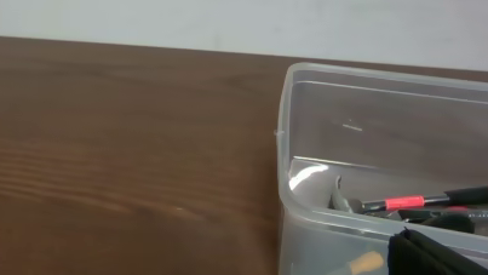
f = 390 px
Prompt: What's the range from the camera to the container at column 412, row 135? Use a full sentence.
Response: The range from the camera to the container at column 412, row 135 is 14.2 inches.

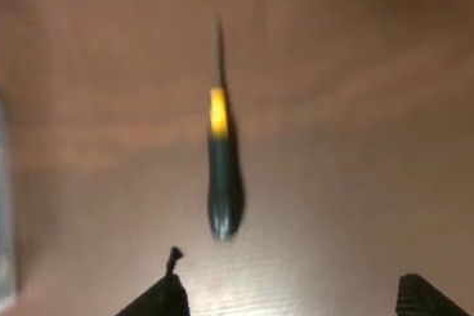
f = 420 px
Prompt: What's the range from the camera to the screwdriver at column 226, row 197? Use a full sentence.
Response: The range from the camera to the screwdriver at column 226, row 197 is 11.1 inches.

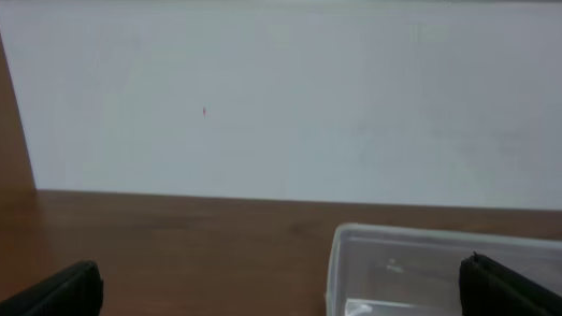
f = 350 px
Prompt: What's the range from the camera to the container at column 392, row 276? Use a full sentence.
Response: The range from the camera to the container at column 392, row 276 is 15.9 inches.

